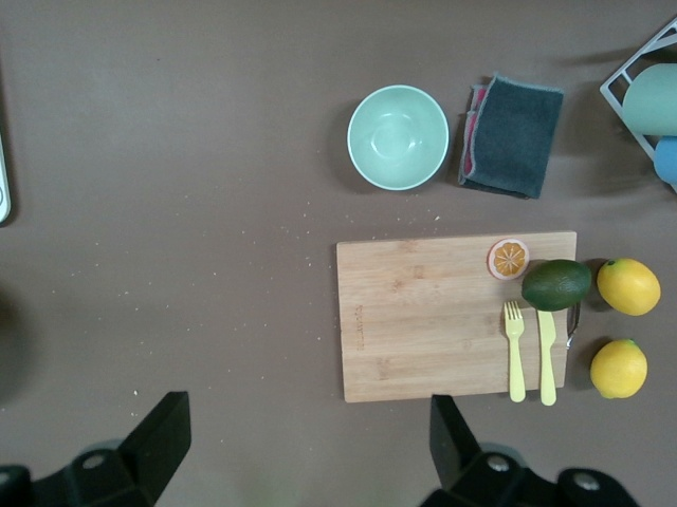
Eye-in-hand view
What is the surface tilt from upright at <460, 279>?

Approx. 90 deg.

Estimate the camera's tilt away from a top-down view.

Approx. 12 deg.

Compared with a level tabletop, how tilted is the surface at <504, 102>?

Approx. 5 deg.

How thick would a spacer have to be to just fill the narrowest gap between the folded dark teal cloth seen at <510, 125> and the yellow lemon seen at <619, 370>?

Approx. 9.5 inches.

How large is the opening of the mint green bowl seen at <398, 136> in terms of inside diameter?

Approx. 4.3 inches.

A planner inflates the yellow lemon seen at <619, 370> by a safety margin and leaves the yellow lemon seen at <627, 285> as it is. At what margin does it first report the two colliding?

Approx. 1.6 inches.

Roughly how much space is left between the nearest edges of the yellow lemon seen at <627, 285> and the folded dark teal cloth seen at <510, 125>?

Approx. 5.4 inches.

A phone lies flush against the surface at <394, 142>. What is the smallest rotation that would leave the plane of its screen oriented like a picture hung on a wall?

Approx. 85 deg.

